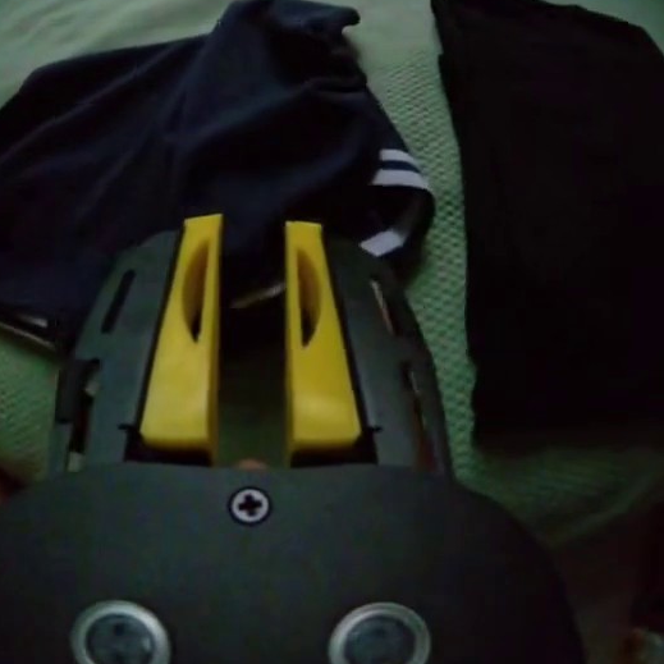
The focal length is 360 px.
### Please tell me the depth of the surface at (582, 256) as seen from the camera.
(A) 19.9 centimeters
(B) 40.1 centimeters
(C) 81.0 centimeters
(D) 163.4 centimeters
(A)

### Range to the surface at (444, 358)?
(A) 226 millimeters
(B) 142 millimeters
(A)

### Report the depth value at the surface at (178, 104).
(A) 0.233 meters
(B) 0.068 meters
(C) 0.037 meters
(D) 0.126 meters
(A)

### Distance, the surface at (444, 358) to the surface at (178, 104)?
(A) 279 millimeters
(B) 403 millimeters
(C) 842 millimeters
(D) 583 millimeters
(A)

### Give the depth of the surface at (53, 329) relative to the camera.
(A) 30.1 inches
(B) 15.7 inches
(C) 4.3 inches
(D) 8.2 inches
(D)

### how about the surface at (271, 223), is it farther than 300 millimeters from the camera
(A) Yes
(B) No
(B)

